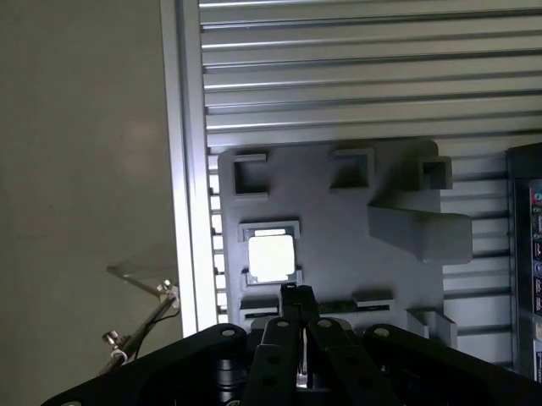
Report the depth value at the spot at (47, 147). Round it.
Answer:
Around 120 centimeters
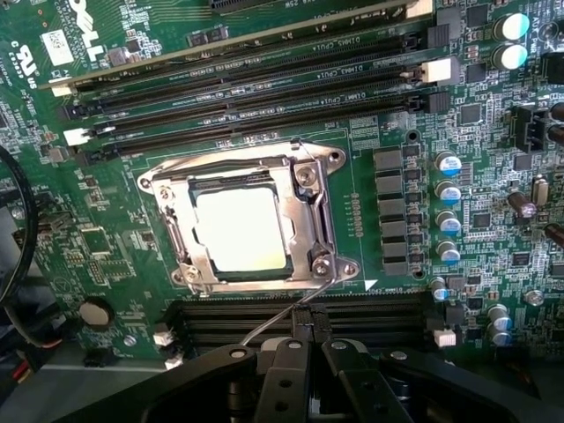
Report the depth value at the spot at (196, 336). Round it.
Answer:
Around 21 centimeters
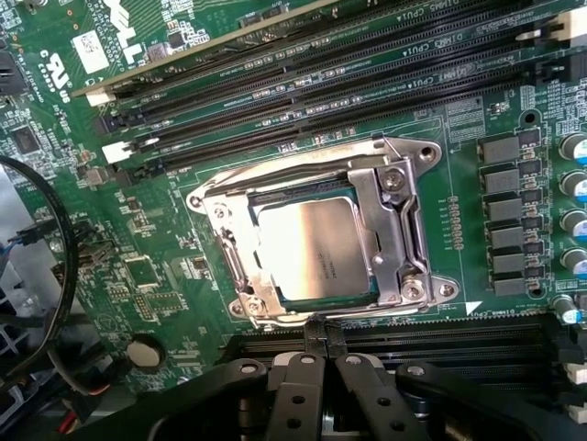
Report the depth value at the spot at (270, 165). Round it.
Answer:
Around 14 centimeters
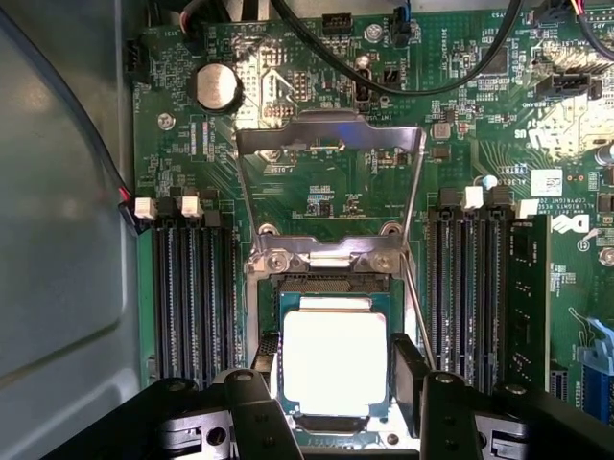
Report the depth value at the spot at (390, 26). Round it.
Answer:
Around 16 centimeters
